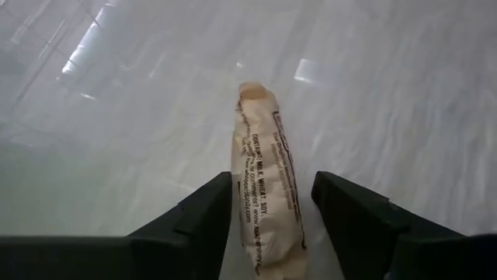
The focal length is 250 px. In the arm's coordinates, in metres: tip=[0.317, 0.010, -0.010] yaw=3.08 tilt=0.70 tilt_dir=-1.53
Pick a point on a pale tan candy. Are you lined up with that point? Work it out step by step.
Pale tan candy: pixel (268, 203)
Spot straight below the gripper: (273, 186)
Offset right in the picture ≈ -0.001 m
Offset up in the picture ≈ -0.010 m
Picture right, in the arm's axes = (cos(yaw), sin(yaw)) = (cos(3.08), sin(3.08)) = (-0.998, 0.062)
Picture up, in the arm's axes = (-sin(yaw), cos(yaw)) = (-0.062, -0.998)
Move = offset right × picture right + offset up × picture up = -0.001 × (-0.998, 0.062) + (-0.010) × (-0.062, -0.998) = (0.002, 0.010) m
New position = tip + move = (0.317, 0.010) + (0.002, 0.010) = (0.319, 0.020) m
Length of the move = √(0.002² + 0.010²) = 0.010 m
Lined up (within 0.02 m)? 0.010 < 0.02, so yes
